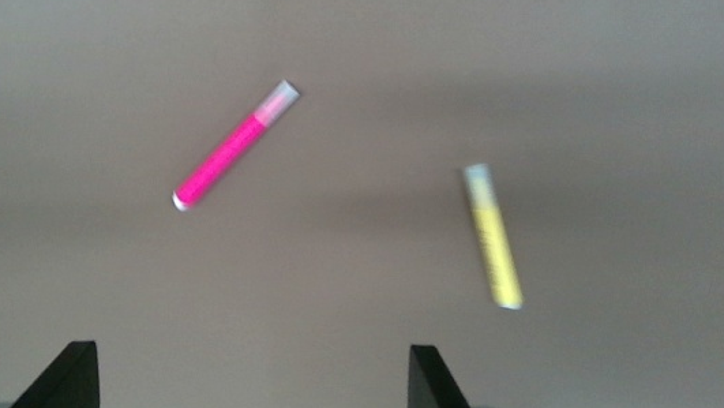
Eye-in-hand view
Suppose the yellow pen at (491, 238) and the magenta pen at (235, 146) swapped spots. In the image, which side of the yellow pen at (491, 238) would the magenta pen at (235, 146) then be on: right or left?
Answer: Right
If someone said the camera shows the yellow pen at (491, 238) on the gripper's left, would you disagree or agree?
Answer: Disagree
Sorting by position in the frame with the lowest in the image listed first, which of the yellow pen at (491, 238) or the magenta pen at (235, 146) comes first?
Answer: The yellow pen
